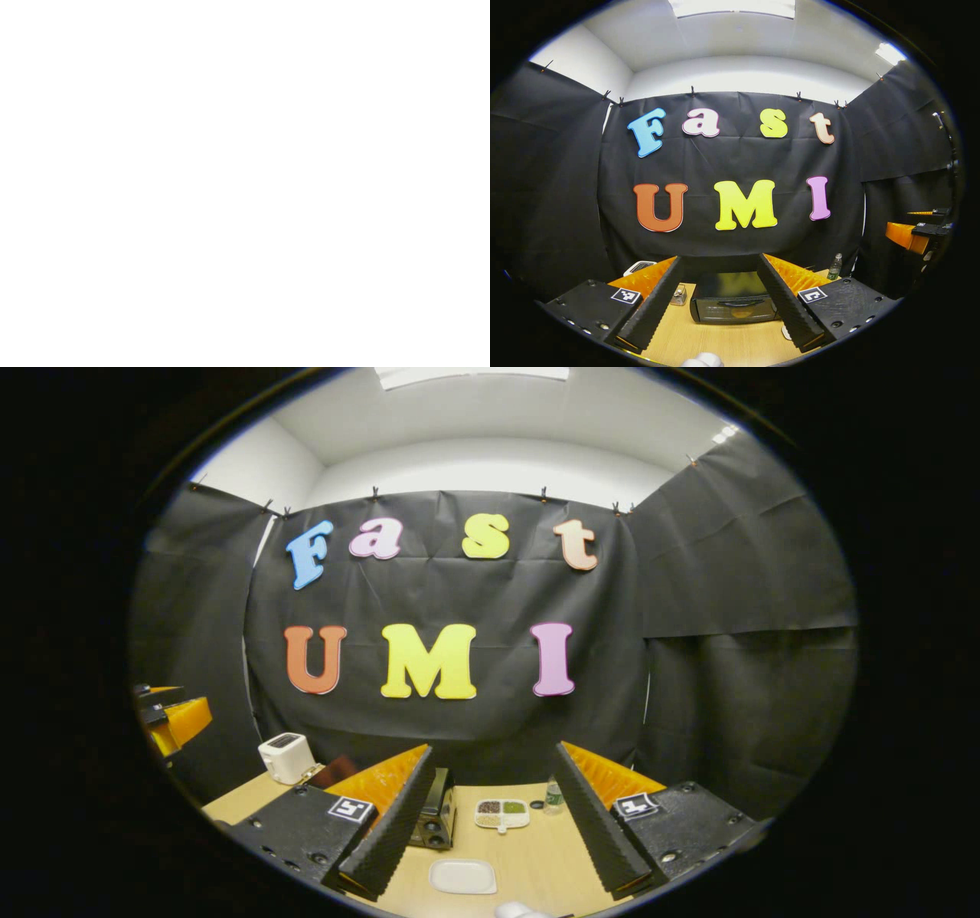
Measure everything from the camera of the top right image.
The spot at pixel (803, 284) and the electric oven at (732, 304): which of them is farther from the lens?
the electric oven at (732, 304)
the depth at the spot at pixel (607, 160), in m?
0.716 m
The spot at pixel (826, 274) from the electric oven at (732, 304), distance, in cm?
63.5 cm
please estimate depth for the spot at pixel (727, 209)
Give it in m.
0.790 m
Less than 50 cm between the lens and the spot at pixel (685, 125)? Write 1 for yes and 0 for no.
0
